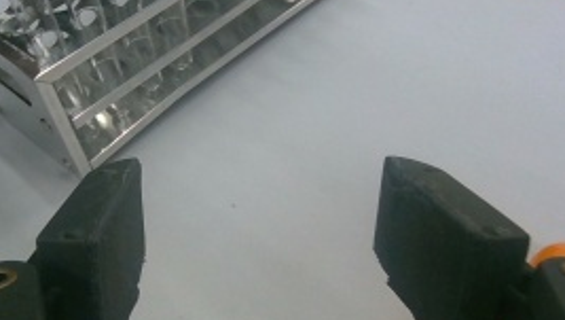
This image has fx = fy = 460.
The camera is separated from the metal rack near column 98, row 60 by 21.1 cm.
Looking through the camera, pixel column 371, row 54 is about 31.0 cm away.
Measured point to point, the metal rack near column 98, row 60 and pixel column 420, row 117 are 17.6 cm apart.
